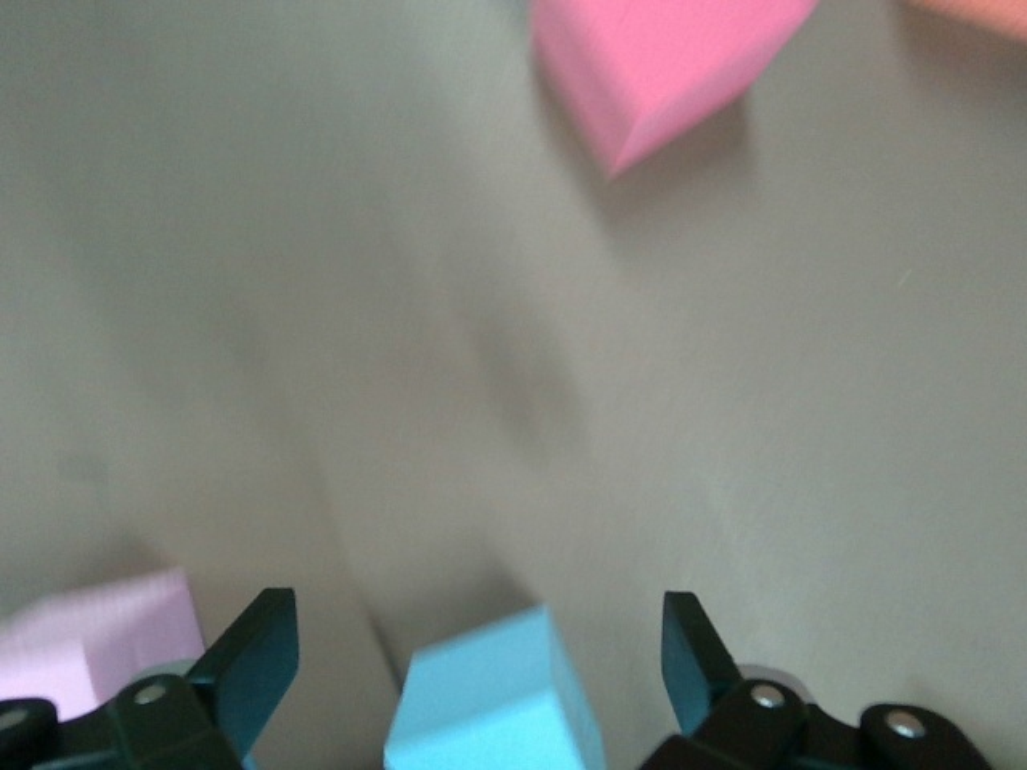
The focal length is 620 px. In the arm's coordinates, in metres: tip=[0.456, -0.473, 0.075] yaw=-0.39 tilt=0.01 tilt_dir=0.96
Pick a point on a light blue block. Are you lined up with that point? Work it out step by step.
Light blue block: pixel (493, 698)
Going straight down, the gripper lands at: (492, 532)
Offset right in the image ≈ 0.002 m
Offset up in the image ≈ -0.033 m
Image right, in the arm's axes = (cos(yaw), sin(yaw)) = (cos(-0.39), sin(-0.39)) = (0.925, -0.380)
Image up, in the arm's axes = (-sin(yaw), cos(yaw)) = (0.380, 0.925)
Move = offset right × image right + offset up × image up = 0.002 × (0.925, -0.380) + (-0.033) × (0.380, 0.925) = (-0.011, -0.031) m
New position = tip + move = (0.456, -0.473) + (-0.011, -0.031) = (0.445, -0.504) m
Length of the move = √((-0.011)² + (-0.031)²) = 0.033 m
Lined up (within 0.02 m)? 0.033 ≥ 0.02, so no
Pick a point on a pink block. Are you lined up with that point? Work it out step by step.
Pink block: pixel (639, 68)
Going straight down, the gripper lands at: (492, 532)
Offset right in the image ≈ 0.047 m
Offset up in the image ≈ 0.152 m
Image right, in the arm's axes = (cos(yaw), sin(yaw)) = (cos(-0.39), sin(-0.39)) = (0.925, -0.380)
Image up, in the arm's axes = (-sin(yaw), cos(yaw)) = (0.380, 0.925)
Move = offset right × image right + offset up × image up = 0.047 × (0.925, -0.380) + 0.152 × (0.380, 0.925) = (0.101, 0.123) m
New position = tip + move = (0.456, -0.473) + (0.101, 0.123) = (0.557, -0.350) m
Length of the move = √(0.101² + 0.123²) = 0.159 m
Lined up (within 0.02 m)? 0.159 ≥ 0.02, so no
